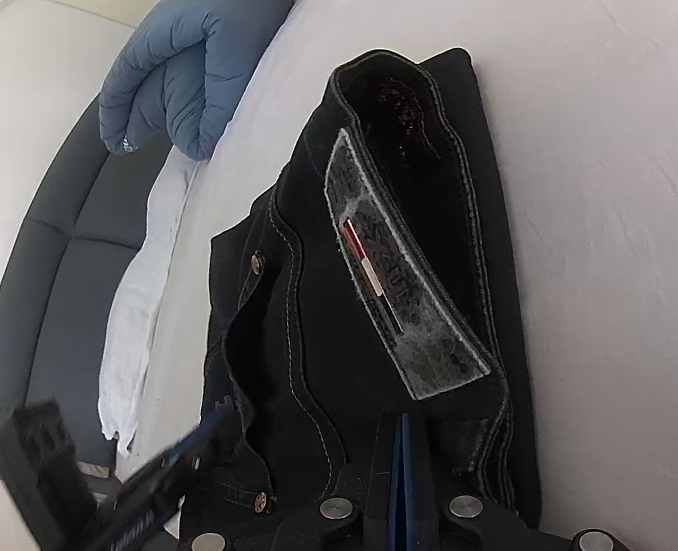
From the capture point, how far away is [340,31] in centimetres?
41.0

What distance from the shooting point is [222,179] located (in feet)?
2.25

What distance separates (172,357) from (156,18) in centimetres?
79.9

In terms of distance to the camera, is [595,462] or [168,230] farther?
[168,230]

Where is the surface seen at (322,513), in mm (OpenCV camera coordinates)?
(-5, 48, 74)

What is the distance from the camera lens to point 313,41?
510 mm

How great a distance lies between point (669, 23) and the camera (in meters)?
0.08

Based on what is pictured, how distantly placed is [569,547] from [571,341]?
54 mm

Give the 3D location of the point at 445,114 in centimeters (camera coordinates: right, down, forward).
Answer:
(3.9, -6.4, 14.9)

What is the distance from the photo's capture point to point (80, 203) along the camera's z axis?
155.1 centimetres

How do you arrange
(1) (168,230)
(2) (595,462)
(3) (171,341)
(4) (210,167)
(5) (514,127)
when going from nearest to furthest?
(2) (595,462) → (5) (514,127) → (3) (171,341) → (4) (210,167) → (1) (168,230)

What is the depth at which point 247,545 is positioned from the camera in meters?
0.07

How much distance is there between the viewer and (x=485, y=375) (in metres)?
0.10

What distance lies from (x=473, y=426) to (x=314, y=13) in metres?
0.74

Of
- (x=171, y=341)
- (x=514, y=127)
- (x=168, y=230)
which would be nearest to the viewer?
(x=514, y=127)

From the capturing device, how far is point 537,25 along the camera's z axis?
0.14m

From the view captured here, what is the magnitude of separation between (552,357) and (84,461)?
1625 millimetres

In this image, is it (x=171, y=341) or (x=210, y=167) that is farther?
(x=210, y=167)

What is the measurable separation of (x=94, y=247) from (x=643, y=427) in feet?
6.00

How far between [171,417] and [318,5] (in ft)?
2.33

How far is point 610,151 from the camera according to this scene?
9.7cm

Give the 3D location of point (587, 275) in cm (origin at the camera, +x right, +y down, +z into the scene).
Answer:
(6.5, -0.1, 9.5)

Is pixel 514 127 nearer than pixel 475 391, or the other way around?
pixel 475 391
